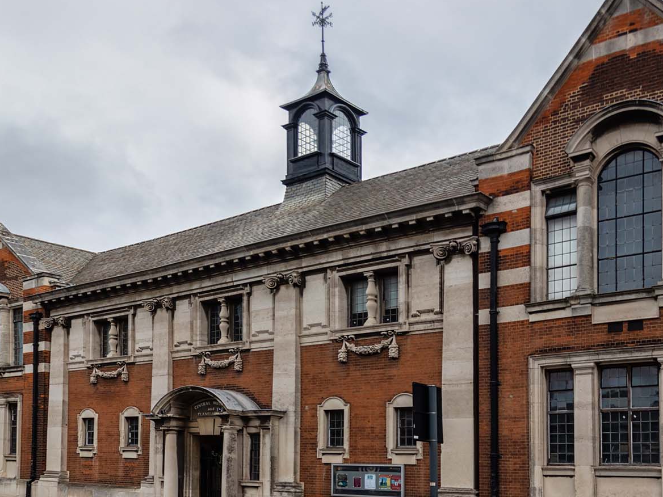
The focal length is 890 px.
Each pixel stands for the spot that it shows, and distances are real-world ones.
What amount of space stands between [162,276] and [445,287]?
1110cm

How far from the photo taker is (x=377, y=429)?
22.1m

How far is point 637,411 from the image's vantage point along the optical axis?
17539 millimetres

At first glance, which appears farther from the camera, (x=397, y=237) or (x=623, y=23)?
(x=397, y=237)

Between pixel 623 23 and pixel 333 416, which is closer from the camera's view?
pixel 623 23

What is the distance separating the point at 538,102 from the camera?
20.0m

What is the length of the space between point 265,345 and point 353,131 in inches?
393

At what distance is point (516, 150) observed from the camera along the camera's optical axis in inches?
797

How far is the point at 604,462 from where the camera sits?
701 inches

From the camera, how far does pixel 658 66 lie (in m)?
18.2

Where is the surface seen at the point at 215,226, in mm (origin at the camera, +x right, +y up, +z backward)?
(-4152, 800, -32689)

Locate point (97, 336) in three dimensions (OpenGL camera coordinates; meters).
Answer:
(-8.25, -3.15, -32.26)

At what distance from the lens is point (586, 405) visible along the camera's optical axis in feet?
59.0

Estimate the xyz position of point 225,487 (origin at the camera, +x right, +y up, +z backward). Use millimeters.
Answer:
(-2902, -6548, -24395)

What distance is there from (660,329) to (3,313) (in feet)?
90.2

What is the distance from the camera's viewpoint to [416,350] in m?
21.5

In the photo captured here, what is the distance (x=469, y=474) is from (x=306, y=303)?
7.14 m

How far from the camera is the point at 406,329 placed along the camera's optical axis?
21720 millimetres

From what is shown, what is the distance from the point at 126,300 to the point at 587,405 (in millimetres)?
17589

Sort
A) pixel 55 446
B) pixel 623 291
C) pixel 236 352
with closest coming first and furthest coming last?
pixel 623 291 → pixel 236 352 → pixel 55 446

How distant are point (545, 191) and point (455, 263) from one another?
9.12ft

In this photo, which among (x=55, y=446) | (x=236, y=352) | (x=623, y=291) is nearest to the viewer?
(x=623, y=291)

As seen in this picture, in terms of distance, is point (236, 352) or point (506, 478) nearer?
point (506, 478)
